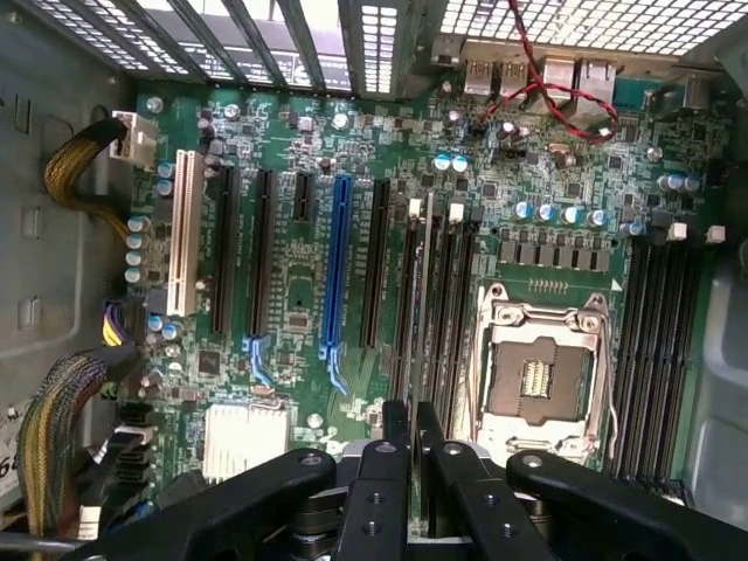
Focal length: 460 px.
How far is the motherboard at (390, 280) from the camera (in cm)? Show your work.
Actual size ~ 27.6 cm
Endpoints: (129, 286), (629, 276)
Size in the image = sqrt((629 - 129)**2 + (286 - 276)**2) = 500 px
Depth = focal length * actual size / size in the image = 460 * 27.6 / 500 = 25.4 cm
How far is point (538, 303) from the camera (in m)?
0.25
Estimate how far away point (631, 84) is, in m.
0.23
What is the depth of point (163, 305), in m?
0.25
